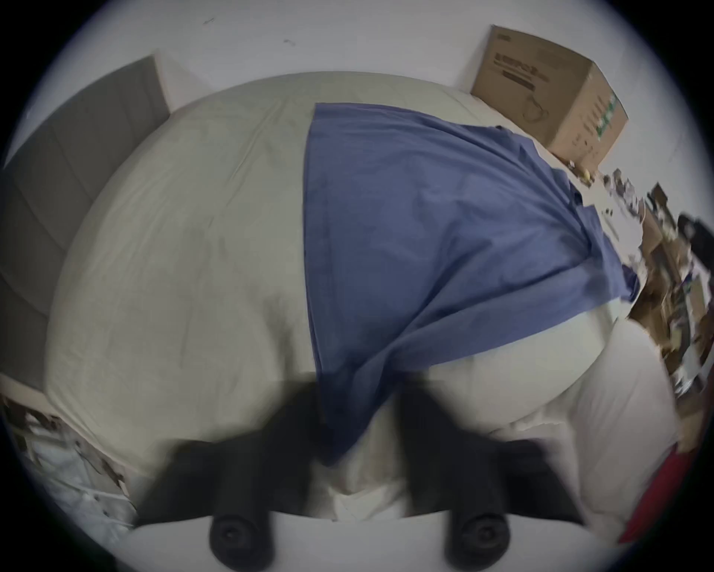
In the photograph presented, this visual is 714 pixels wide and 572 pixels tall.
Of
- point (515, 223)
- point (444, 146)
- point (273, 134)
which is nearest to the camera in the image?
point (515, 223)

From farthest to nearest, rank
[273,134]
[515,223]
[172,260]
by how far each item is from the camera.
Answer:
[273,134], [515,223], [172,260]

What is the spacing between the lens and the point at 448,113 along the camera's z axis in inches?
13.25

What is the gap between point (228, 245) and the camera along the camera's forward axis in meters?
0.148

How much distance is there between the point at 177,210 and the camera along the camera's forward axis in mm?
161

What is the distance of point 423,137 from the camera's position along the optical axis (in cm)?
25.3

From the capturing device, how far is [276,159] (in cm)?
19.7

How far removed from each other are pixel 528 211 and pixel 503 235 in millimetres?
86

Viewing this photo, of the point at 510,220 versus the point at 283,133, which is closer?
the point at 510,220

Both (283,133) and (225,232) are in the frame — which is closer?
(225,232)

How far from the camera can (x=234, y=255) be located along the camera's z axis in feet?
0.479

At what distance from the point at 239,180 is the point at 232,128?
0.174m

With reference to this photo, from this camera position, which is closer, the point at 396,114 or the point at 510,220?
the point at 510,220

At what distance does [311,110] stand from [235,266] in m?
0.304

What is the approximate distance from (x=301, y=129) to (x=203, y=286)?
23.8cm

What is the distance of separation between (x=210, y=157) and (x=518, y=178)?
0.459m

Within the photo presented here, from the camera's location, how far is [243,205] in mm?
166

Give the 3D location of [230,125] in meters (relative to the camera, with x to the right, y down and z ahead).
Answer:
(-0.215, -0.272, 0.244)

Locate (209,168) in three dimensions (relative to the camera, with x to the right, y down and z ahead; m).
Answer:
(-0.180, -0.143, 0.189)

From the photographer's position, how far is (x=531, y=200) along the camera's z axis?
223mm

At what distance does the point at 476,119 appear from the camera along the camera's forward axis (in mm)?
365

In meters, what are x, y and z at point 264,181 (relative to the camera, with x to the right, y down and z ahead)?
(-0.092, -0.104, 0.180)

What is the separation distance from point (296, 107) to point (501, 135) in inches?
16.38
